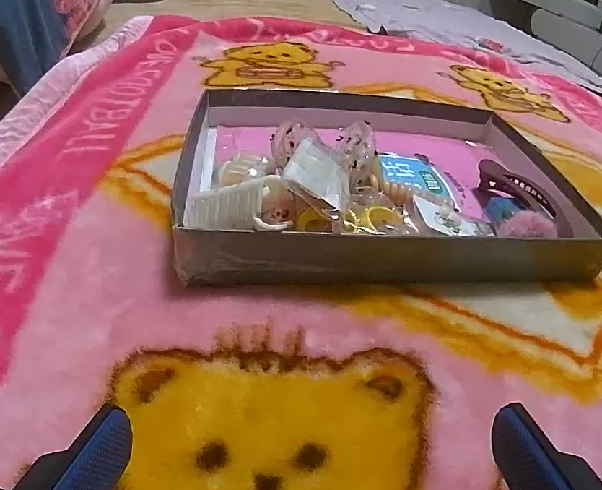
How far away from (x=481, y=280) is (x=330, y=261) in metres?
0.104

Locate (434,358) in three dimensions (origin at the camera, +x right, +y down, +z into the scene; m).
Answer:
(0.068, 0.057, 0.215)

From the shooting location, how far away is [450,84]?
0.617m

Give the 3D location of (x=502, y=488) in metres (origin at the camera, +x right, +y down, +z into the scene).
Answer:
(0.087, 0.103, 0.156)

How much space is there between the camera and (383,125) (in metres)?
0.436

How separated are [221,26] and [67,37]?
27.5 centimetres

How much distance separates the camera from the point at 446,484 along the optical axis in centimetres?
15.8

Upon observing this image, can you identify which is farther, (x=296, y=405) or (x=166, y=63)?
(x=166, y=63)

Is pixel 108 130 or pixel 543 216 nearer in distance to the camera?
pixel 543 216

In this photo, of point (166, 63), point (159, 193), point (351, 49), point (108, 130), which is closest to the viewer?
point (159, 193)

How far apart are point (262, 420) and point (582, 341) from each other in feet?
0.662

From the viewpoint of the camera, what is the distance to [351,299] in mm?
246

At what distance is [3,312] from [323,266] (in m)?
0.189

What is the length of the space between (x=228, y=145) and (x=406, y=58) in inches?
18.04

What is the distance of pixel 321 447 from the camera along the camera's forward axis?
172 millimetres

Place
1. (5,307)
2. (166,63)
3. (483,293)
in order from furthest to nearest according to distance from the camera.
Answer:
(166,63) > (483,293) > (5,307)

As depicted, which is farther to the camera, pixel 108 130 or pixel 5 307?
pixel 108 130

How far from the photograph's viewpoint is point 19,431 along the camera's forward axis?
0.523ft

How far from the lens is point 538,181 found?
1.206 ft

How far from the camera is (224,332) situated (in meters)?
0.217

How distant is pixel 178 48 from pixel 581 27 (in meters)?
2.148

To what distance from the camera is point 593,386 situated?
0.672 feet

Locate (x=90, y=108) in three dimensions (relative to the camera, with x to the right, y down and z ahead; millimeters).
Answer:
(-234, -158, 444)
